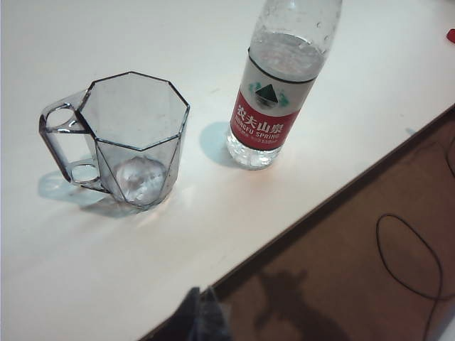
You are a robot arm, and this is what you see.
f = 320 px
Measure how far the bottle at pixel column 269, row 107 is from the gripper's fingertips. Measure in cm.

Roughly 20.4 cm.

what's the forward distance to the mug from the fingertips along the gripper's axis
Measure in cm.

Roughly 21.2 cm.

Where is the mug left-right relative to the gripper fingers, and how far (cm)?

8.8 cm left.

